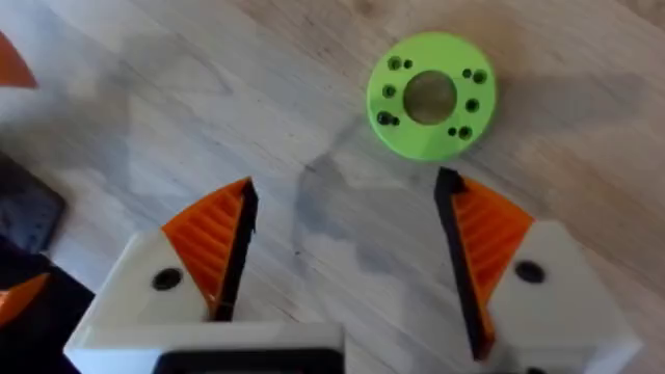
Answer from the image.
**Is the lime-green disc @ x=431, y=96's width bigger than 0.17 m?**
no

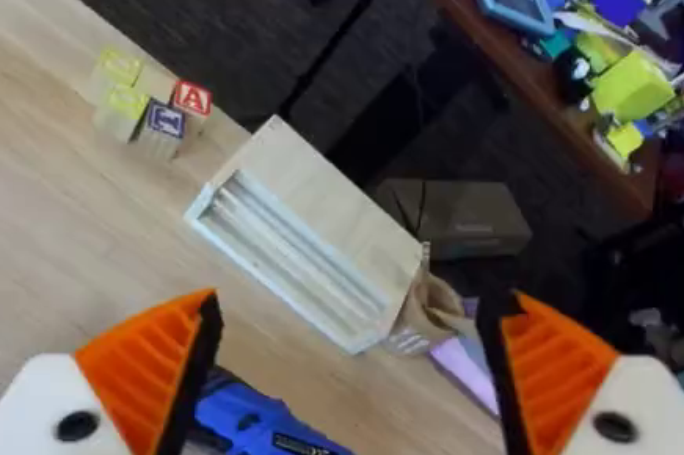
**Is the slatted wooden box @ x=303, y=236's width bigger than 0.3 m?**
no

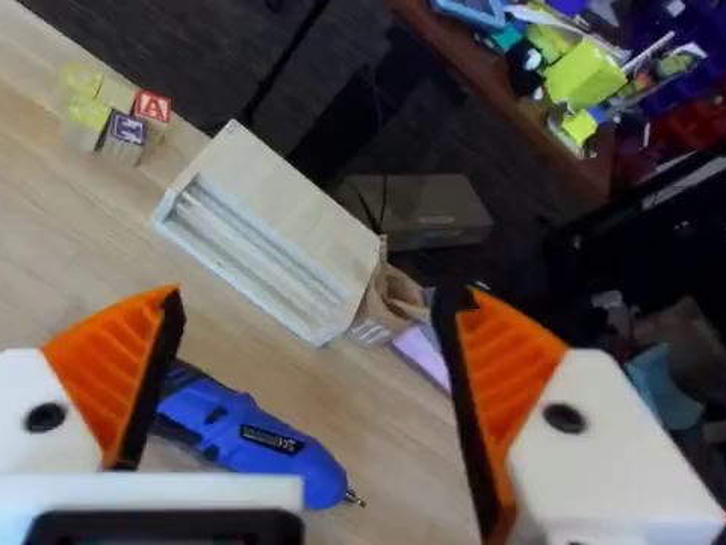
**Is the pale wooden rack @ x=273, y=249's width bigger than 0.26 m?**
no

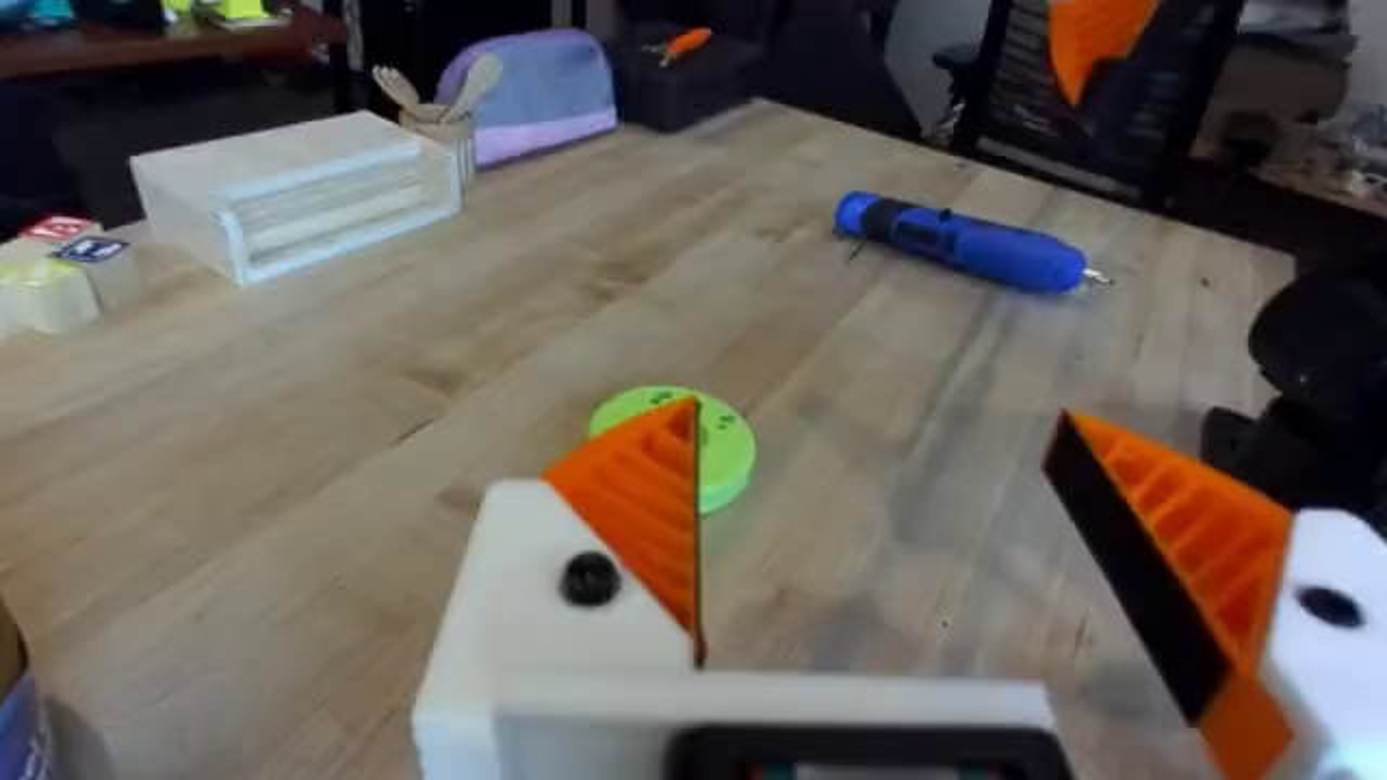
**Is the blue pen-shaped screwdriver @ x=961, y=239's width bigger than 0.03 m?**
yes

